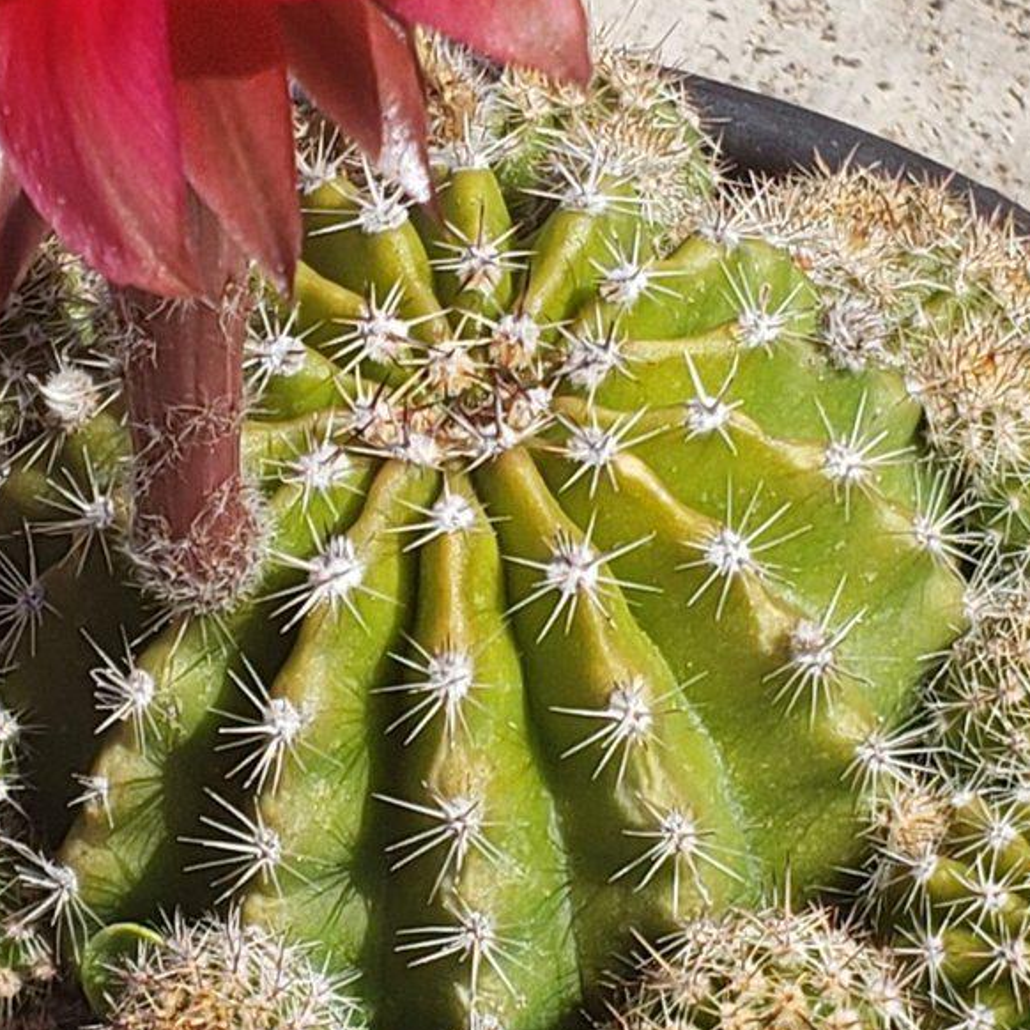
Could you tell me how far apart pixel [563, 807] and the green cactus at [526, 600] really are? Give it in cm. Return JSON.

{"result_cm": 1.8}

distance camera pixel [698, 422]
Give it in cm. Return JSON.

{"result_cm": 35.1}

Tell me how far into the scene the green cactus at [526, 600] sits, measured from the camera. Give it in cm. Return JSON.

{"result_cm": 34.7}

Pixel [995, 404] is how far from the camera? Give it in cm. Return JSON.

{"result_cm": 38.6}

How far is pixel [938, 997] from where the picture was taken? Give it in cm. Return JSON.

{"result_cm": 35.9}

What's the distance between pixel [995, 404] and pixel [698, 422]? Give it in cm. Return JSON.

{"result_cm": 4.5}

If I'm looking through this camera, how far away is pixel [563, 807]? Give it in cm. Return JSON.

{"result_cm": 35.3}

